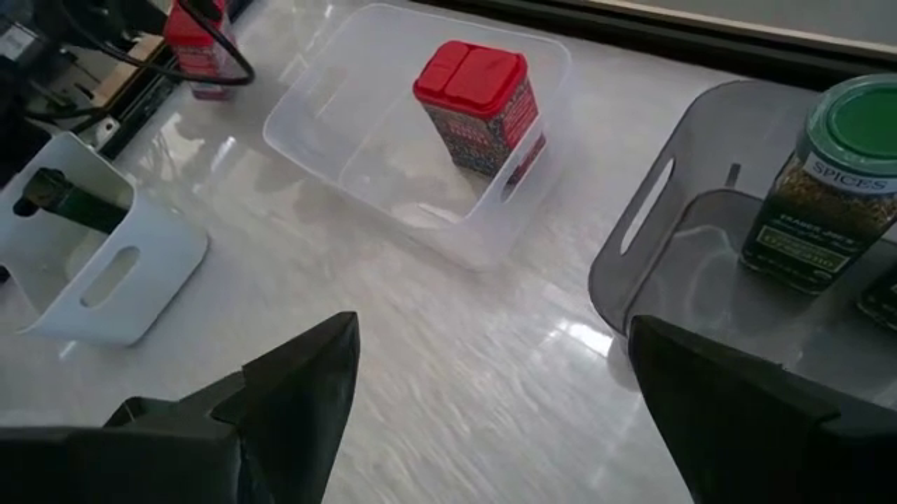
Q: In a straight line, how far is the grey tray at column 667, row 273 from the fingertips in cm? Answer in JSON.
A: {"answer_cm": 20.3}
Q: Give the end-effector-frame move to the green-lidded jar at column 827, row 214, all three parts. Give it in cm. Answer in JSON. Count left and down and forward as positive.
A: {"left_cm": -14.1, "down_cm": -0.7, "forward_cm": 8.1}
